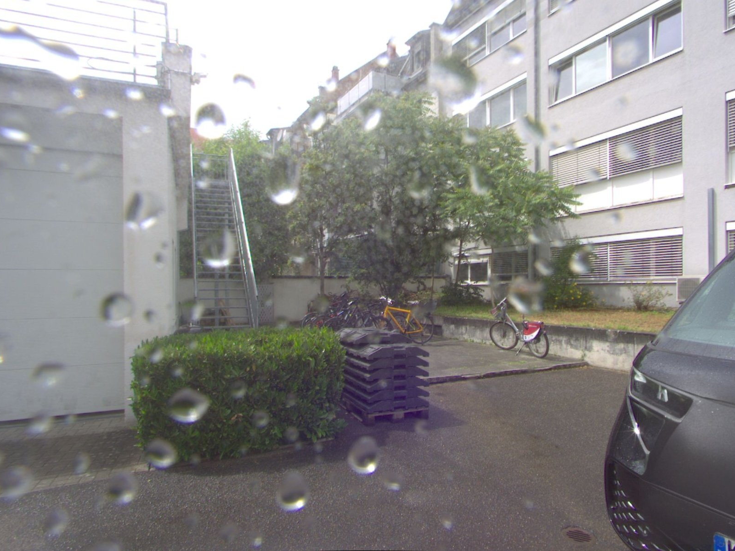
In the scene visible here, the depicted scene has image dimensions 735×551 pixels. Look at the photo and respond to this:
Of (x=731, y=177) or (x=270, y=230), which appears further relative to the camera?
(x=270, y=230)

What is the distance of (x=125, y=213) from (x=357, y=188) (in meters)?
9.13

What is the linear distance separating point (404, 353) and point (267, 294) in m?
12.3

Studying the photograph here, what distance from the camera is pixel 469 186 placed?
1309 cm

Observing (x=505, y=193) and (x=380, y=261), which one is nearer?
(x=505, y=193)

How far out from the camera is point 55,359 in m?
5.83

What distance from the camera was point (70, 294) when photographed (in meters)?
5.90

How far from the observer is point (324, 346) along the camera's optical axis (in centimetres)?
454

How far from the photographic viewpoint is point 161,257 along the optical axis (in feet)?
18.5

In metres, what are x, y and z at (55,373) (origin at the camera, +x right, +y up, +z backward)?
(-4.04, -1.22, -5.81)

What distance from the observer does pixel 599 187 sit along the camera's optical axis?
1434 cm

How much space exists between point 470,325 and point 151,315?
7741 millimetres

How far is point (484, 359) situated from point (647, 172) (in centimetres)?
838

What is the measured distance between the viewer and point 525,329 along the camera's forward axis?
29.7 feet

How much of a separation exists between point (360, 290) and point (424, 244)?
5214mm

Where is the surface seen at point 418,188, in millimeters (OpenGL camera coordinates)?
(1543, 2499, -13645)

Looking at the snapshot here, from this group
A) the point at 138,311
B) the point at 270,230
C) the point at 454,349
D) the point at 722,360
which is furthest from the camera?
the point at 270,230

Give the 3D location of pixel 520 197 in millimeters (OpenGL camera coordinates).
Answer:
(4032, 1985, -11944)

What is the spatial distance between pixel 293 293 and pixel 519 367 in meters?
11.3

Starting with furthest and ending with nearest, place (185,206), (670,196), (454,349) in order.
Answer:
(670,196) → (185,206) → (454,349)

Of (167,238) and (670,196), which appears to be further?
(670,196)

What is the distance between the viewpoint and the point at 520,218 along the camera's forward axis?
1217 centimetres

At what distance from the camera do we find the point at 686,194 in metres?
12.0
